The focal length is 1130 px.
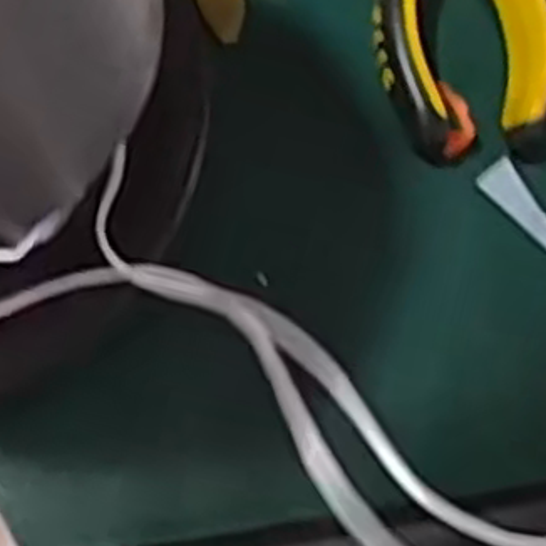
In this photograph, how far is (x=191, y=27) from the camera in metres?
0.345

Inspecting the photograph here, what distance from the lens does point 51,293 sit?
302 mm

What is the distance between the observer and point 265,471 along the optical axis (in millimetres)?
298

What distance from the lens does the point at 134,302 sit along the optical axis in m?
0.310

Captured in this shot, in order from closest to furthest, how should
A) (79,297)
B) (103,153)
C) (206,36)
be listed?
(103,153) < (79,297) < (206,36)

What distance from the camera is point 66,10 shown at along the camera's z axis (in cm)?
24.3

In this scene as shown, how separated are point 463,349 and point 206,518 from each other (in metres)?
0.083

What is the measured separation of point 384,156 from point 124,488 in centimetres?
12.1

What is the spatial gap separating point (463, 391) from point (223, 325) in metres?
0.067

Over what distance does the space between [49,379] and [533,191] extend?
0.149m

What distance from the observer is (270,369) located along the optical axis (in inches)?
12.01

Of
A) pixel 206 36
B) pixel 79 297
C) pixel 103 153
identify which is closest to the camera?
pixel 103 153

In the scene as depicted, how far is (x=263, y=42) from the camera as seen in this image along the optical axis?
1.147ft

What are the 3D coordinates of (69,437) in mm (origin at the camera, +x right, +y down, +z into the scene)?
(-53, 43, 301)

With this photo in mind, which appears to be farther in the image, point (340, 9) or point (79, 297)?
point (340, 9)

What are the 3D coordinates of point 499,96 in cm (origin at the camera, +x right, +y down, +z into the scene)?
(6.9, -5.4, 34.2)

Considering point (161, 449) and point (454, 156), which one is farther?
point (454, 156)

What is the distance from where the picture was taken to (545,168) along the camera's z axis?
337 millimetres

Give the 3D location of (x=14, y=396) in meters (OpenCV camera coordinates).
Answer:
(-0.068, 0.032, 0.301)

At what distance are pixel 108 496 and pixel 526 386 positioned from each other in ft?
0.379

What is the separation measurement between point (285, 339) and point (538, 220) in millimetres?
83

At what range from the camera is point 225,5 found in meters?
0.351

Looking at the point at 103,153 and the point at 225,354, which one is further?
the point at 225,354
